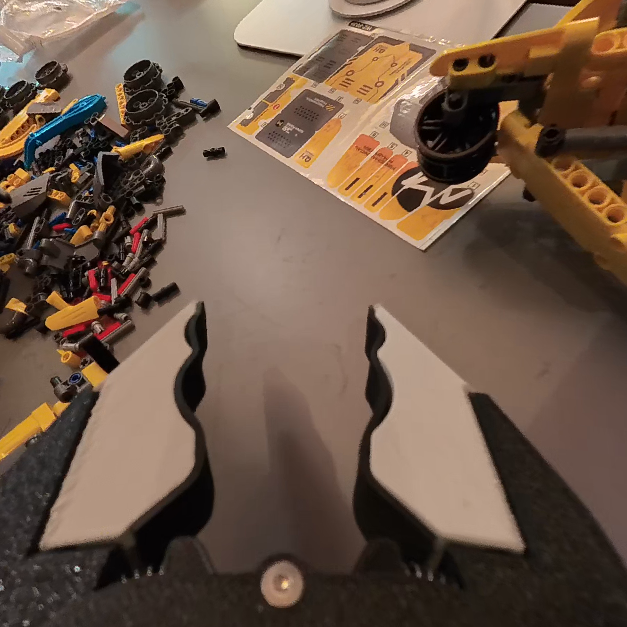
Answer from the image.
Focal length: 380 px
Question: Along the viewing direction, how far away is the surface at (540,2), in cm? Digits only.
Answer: 26.5

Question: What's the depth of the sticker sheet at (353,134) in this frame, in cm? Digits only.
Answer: 25.0

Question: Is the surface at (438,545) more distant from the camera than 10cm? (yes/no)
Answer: no

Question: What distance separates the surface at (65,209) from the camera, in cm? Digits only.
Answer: 30.2

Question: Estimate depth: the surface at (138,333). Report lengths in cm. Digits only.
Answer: 21.8

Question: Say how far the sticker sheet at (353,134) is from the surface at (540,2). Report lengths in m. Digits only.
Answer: 0.144

